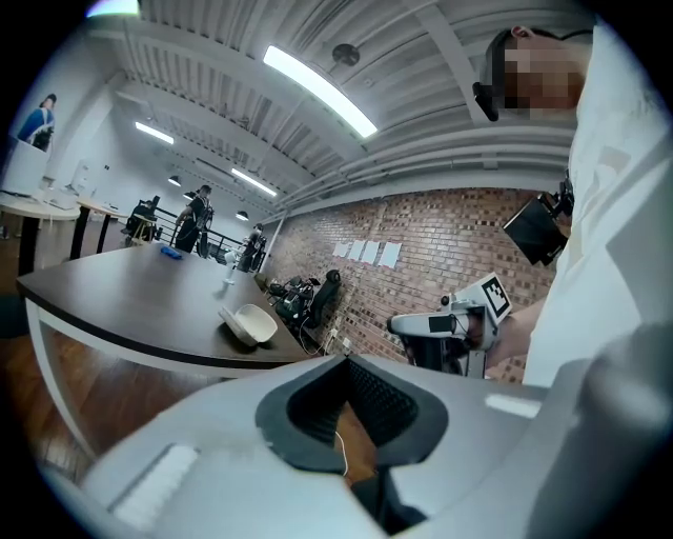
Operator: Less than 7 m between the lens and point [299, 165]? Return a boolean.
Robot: True
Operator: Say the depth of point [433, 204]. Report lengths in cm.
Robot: Roughly 150.8 cm
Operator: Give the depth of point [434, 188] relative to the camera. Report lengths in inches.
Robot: Roughly 61.0 in
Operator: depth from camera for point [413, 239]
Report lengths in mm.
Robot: Roughly 1571 mm
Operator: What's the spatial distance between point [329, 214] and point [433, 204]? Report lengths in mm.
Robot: Roughly 2008 mm
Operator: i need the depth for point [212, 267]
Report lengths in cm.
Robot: Roughly 91.4 cm
